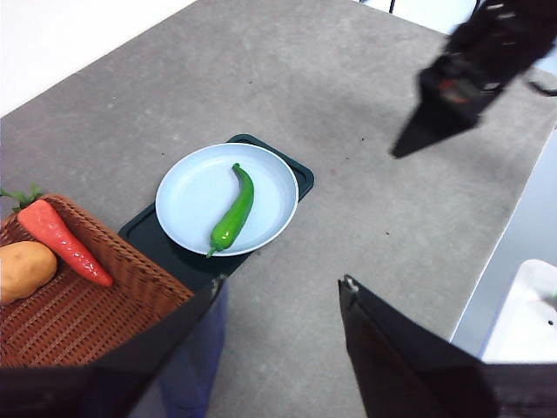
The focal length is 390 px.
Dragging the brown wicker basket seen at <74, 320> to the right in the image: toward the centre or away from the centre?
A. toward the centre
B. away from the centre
A
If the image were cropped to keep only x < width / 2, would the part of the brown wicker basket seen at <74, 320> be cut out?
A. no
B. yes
A
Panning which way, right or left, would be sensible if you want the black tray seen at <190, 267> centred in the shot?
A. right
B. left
B
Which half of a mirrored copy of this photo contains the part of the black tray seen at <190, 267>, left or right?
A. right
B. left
A
